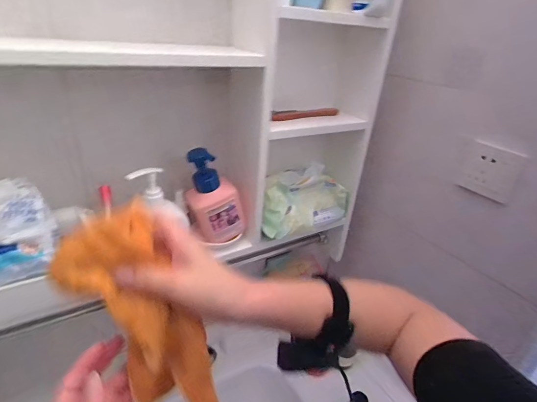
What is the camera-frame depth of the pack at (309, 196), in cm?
67.3
